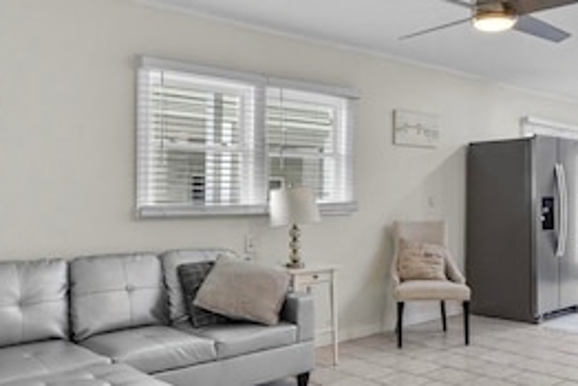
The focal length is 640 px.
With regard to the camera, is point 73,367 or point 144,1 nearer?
point 73,367

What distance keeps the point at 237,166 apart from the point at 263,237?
22.5 inches

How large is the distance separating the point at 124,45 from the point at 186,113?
580mm

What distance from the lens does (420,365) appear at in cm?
461

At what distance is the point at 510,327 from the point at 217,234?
9.71 feet

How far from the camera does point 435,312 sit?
6.20 meters

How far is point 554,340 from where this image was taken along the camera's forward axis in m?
5.20

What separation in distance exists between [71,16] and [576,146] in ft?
16.1

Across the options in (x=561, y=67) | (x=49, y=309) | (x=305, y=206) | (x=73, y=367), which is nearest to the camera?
(x=73, y=367)

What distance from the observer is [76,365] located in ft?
10.4

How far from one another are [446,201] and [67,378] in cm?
423

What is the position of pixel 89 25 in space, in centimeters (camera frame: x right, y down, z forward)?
(-119, -103, 419)

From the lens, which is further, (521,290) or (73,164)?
(521,290)

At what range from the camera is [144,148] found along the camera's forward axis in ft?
14.4

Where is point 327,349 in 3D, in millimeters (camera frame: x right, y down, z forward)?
(333, 1234, 5075)

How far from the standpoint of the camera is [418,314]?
6.05m

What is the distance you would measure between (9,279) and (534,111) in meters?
5.80

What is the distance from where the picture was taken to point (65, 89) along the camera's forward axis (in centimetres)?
411

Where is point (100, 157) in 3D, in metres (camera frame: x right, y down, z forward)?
(-1.13, -0.22, 4.24)

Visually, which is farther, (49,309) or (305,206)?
(305,206)

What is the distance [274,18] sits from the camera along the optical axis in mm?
4674

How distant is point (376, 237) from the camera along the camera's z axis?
5.65m

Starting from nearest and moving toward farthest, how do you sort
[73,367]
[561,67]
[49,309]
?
[73,367], [49,309], [561,67]
